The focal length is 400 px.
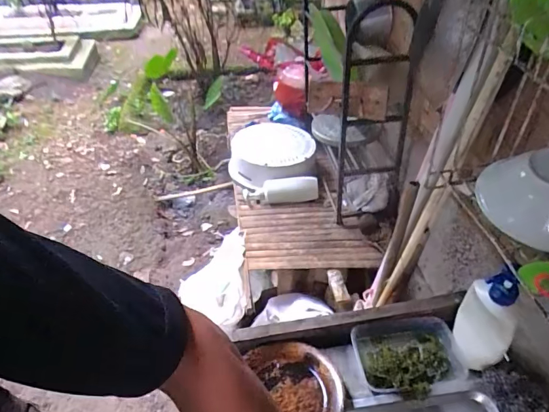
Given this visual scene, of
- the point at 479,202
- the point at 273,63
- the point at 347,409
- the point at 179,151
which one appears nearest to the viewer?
the point at 479,202

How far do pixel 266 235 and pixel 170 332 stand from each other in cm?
93.8

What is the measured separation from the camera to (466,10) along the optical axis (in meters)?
0.662

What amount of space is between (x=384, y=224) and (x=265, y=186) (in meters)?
0.410

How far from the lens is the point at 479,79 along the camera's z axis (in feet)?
2.070

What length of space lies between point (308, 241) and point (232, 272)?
24.4 cm

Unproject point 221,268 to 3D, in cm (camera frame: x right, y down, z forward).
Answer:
(-15.5, 18.2, 117.5)

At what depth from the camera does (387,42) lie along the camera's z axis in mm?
1271

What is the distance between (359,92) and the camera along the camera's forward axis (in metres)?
1.026

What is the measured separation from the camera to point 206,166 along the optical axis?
274.5 cm

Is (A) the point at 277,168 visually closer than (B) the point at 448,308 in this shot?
No

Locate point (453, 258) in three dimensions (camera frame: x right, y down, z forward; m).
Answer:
(0.446, 0.130, 1.003)

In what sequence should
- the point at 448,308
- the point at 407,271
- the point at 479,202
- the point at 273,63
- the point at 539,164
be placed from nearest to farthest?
the point at 539,164
the point at 479,202
the point at 448,308
the point at 407,271
the point at 273,63

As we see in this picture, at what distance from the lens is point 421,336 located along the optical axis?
72.0 cm

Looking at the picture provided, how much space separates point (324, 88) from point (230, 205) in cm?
123.2

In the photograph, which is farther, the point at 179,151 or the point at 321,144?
the point at 179,151

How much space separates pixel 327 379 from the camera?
655 mm

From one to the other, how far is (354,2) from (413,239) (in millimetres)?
877

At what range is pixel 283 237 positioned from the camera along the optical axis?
3.998ft

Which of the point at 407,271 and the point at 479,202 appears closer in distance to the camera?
the point at 479,202

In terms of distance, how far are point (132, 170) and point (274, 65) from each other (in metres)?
1.557

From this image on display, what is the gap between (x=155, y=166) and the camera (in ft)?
9.185

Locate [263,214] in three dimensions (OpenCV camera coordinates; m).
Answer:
(-0.035, 0.027, 1.307)
